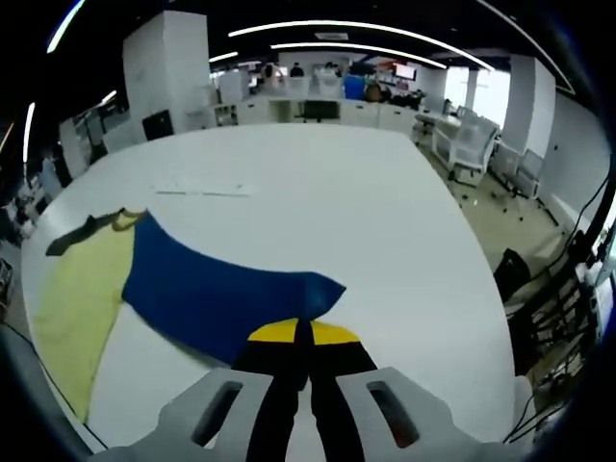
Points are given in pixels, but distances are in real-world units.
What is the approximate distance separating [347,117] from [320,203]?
1939 mm

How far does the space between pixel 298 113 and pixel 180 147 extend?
2990mm

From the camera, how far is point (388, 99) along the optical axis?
1720mm

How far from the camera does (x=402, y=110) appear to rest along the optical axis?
1663 millimetres

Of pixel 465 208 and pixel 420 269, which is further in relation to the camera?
pixel 465 208

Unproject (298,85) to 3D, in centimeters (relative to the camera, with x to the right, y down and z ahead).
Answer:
(-6.3, -155.1, 176.1)

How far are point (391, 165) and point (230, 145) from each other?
0.525 m

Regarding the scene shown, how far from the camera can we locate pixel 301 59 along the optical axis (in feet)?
17.700

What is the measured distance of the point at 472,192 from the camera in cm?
181.1

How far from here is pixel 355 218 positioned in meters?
0.330

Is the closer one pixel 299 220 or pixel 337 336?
pixel 337 336

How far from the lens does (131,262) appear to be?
25.3 cm

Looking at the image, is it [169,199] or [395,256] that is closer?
[395,256]

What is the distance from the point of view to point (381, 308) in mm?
211

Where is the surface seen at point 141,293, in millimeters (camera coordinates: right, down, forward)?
(-233, 88, 213)

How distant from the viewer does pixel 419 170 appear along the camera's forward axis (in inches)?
18.86

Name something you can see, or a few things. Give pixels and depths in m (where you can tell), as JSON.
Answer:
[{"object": "grey sleeve", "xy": [76, 231]}, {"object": "blue sleeve", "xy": [221, 294], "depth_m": 0.218}]

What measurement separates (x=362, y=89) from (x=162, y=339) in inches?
93.92
